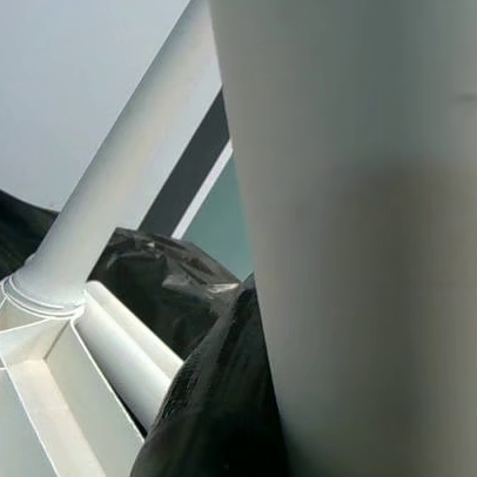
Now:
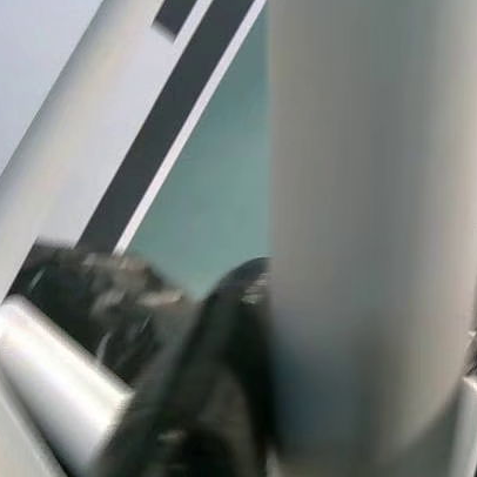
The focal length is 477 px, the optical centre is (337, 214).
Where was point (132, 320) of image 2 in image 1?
[192, 302]
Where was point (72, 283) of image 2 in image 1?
[138, 264]
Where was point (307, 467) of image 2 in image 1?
moved
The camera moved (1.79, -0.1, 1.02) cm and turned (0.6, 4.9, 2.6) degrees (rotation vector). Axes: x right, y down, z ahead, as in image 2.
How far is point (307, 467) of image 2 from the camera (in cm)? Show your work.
Match in image 1: it moved, so can't triangulate
Estimated depth ≈ 7.1 cm
